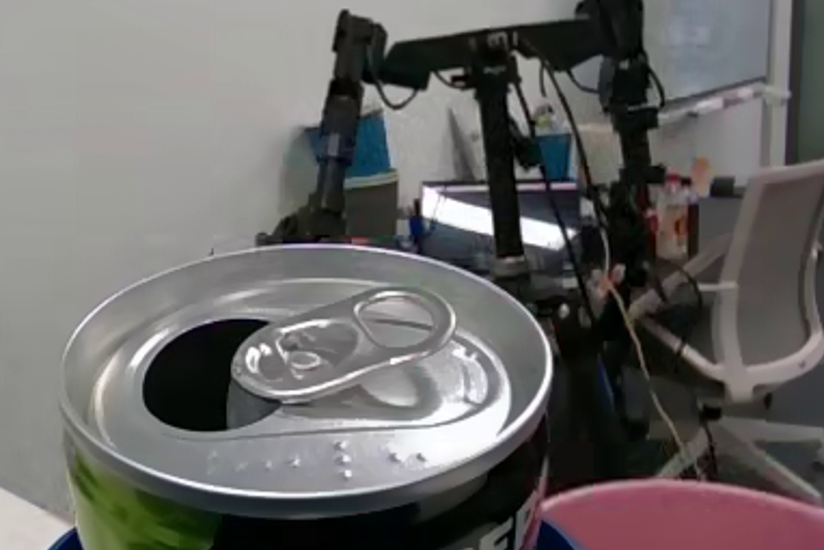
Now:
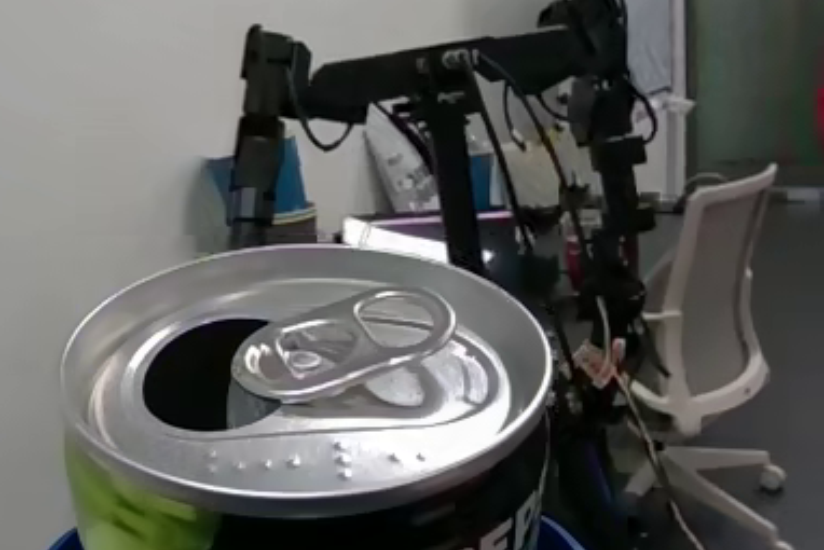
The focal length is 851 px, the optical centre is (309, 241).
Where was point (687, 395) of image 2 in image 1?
[740, 365]
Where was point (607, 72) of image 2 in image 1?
[628, 53]
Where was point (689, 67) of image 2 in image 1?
[793, 58]
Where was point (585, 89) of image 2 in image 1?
[610, 67]
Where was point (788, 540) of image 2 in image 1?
out of view
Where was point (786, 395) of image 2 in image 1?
out of view
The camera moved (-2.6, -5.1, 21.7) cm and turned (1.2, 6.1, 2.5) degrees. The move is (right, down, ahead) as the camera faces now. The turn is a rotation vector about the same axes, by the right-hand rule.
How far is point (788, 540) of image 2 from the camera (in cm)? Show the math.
In image 1: out of view, so can't triangulate
Estimated depth ≈ 209.6 cm
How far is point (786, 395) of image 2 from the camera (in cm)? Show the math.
In image 1: out of view, so can't triangulate
Estimated depth ≈ 293.6 cm
